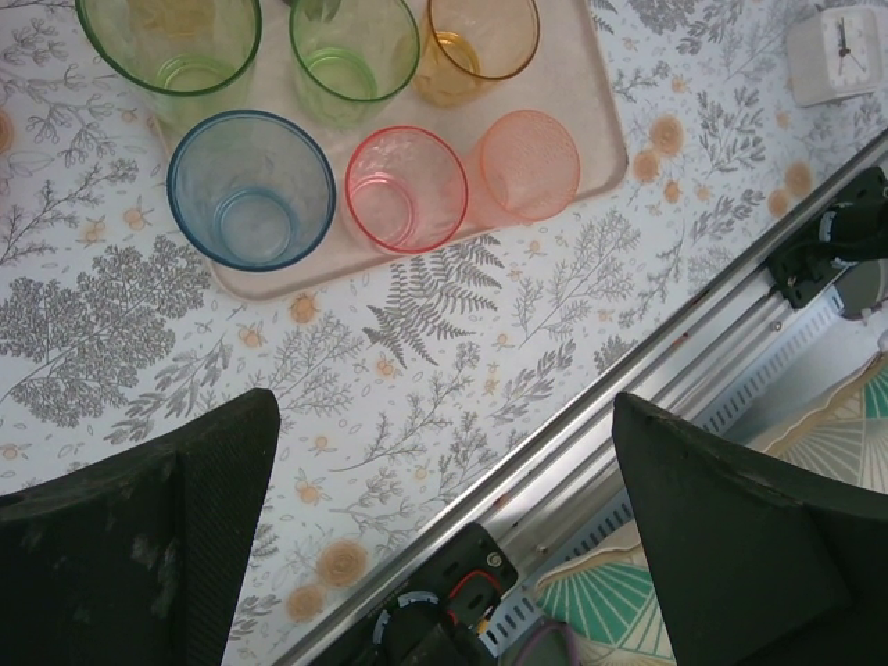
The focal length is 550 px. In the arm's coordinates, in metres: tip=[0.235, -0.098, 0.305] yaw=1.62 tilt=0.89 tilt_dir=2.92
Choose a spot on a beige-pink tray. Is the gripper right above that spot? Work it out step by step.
Beige-pink tray: pixel (565, 83)
Spot straight below the gripper: (330, 351)
Gap right in the image ≈ 0.210 m
Gap up in the image ≈ 0.239 m
Image right, in the arm's axes = (cos(yaw), sin(yaw)) = (cos(1.62), sin(1.62)) = (-0.049, 0.999)
Image up, in the arm's axes = (-sin(yaw), cos(yaw)) = (-0.999, -0.049)
Move = gap right * image right + gap up * image up = 0.210 * (-0.049, 0.999) + 0.239 * (-0.999, -0.049) = (-0.249, 0.198) m
Target = tip + move = (0.235, -0.098) + (-0.249, 0.198) = (-0.014, 0.100) m
Distance to move = sqrt((-0.249)^2 + 0.198^2) = 0.318 m
Lined up (within 0.02 m)? 0.318 >= 0.02, so no
